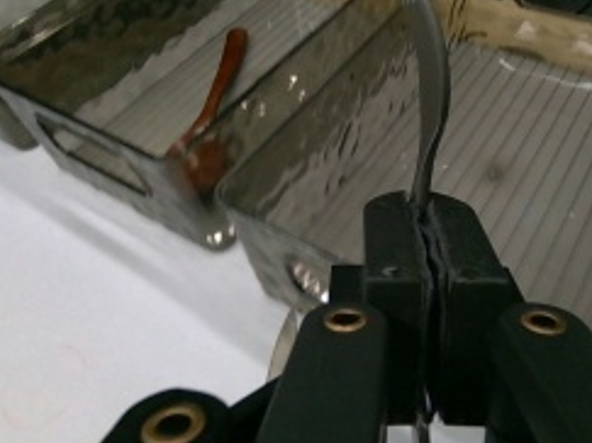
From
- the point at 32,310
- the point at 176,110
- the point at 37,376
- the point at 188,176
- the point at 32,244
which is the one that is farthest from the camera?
the point at 176,110

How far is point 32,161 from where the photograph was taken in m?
0.376

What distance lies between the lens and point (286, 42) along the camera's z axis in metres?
0.411

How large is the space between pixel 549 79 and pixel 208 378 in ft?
0.917

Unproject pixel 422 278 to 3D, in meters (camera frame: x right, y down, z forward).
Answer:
(0.019, 0.008, 0.078)

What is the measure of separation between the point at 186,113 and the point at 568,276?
0.877 feet

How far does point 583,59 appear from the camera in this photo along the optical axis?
12.96 inches

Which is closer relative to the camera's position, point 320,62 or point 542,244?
point 542,244

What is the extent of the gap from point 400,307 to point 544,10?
1.089 feet

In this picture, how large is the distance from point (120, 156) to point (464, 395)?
0.223 m

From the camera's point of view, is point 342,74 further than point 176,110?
No

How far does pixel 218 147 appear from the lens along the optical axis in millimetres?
258

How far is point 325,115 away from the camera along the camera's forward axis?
26.6 centimetres

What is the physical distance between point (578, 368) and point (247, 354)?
21.4 centimetres

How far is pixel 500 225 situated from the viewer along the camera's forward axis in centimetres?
27.4

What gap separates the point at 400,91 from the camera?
1.062ft

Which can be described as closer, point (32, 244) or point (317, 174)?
point (317, 174)

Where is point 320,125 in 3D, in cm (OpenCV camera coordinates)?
(1.3, -4.9, 26.5)

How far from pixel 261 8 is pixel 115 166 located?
209 mm

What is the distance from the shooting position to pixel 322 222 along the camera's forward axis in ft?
0.973

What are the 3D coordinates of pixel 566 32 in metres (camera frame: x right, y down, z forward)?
(0.180, -0.126, 0.328)

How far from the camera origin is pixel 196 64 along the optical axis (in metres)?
0.413

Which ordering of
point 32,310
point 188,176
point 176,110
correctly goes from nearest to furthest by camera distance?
point 188,176 < point 32,310 < point 176,110
